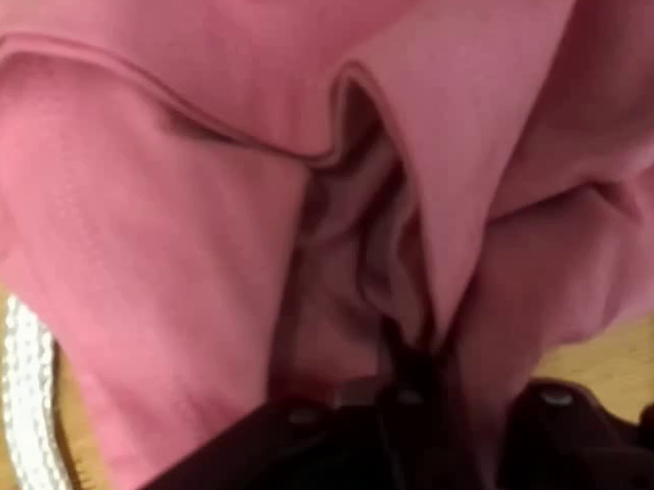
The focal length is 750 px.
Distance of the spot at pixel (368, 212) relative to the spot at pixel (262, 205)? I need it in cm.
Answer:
Around 2.3 centimeters, point to point.
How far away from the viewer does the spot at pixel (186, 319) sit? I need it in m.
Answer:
Looks like 0.156 meters.
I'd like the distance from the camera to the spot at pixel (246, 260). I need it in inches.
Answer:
Roughly 6.1 inches from the viewpoint.
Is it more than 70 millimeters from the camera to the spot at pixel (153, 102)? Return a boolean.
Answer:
true
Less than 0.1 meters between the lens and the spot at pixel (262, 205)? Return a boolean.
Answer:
false
